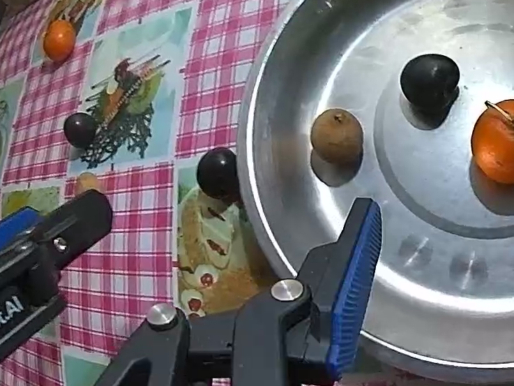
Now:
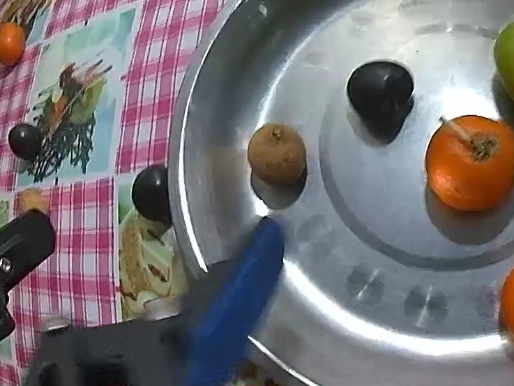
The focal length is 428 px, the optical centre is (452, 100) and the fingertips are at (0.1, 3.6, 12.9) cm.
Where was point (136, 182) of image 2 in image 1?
[200, 164]
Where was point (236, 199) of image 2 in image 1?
[299, 177]
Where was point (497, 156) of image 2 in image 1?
out of view
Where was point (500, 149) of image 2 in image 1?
out of view
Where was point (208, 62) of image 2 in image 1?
[273, 55]
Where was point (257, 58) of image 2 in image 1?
[317, 53]
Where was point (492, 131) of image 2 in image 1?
out of view
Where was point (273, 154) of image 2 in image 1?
[336, 135]
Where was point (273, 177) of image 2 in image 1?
[334, 156]
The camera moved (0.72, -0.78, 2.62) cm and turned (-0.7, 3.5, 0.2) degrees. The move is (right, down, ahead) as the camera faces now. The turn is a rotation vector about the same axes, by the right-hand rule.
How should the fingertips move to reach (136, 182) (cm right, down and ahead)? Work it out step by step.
Same point in image 1: (200, 164)
Lens distortion: too large to triangulate
Depth by eye ≈ 15.8 cm
Right of the camera ≈ -14.8 cm
Down from the camera ≈ 3.8 cm
Offset = (right, down, depth) − fingertips = (-14.8, 3.8, 15.8) − (0.1, 3.6, 12.9) = (-14.9, 0.2, 2.9) cm
Would closing now pinch that exact spot? no
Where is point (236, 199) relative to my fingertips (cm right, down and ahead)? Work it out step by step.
Same point in image 1: (299, 177)
Lens distortion: too large to triangulate
Depth by eye ≈ 16.4 cm
Right of the camera ≈ -9.3 cm
Down from the camera ≈ 4.3 cm
Offset = (right, down, depth) − fingertips = (-9.3, 4.3, 16.4) − (0.1, 3.6, 12.9) = (-9.4, 0.7, 3.5) cm
Would closing now pinch that exact spot? no
